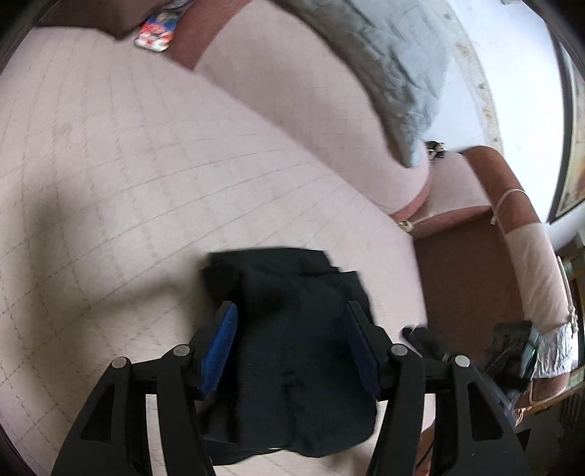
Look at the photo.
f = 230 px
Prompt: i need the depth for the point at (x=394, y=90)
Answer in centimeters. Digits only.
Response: 34.5

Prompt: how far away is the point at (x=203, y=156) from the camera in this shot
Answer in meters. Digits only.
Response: 0.233

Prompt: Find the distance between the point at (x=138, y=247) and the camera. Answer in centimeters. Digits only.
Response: 14.9

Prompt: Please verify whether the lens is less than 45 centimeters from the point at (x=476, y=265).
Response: Nope.

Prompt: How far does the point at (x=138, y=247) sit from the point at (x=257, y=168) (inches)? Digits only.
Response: 7.5

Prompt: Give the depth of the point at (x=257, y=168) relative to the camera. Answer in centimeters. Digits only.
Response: 29.3

